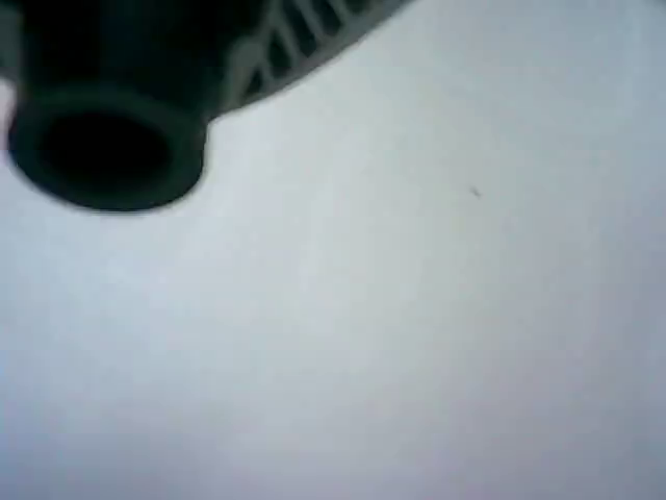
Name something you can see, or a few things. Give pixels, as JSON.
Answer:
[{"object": "black sleeve", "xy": [105, 151]}]

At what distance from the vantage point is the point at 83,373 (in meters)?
0.22

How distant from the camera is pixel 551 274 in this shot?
0.609ft

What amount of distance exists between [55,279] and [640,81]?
0.23 metres

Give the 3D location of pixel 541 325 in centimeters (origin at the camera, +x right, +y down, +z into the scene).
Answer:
(8.2, 3.1, 19.7)

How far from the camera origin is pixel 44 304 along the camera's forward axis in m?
0.20

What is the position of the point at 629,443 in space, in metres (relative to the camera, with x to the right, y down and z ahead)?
(0.137, 0.093, 0.227)

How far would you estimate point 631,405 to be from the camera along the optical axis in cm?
21.6

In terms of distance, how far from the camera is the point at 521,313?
19.4 centimetres

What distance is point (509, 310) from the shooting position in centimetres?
19.4

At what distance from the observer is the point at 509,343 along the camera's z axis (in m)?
0.20

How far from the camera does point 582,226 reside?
0.18 m

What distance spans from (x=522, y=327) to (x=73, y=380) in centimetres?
20.5

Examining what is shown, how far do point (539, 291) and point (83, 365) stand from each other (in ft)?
0.66
